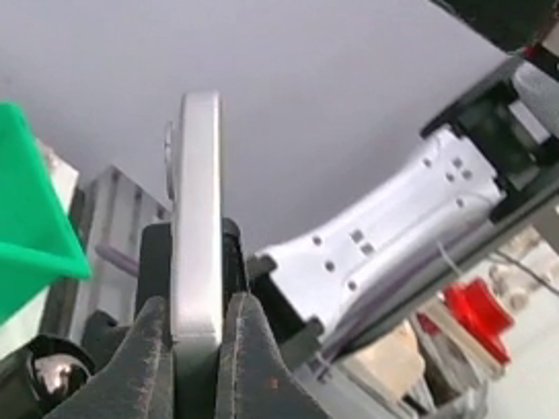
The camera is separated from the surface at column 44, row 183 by 49.0 cm.
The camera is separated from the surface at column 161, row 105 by 73.6 cm.
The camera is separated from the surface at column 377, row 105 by 77.0 cm.
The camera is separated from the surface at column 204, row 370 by 11.3 cm.
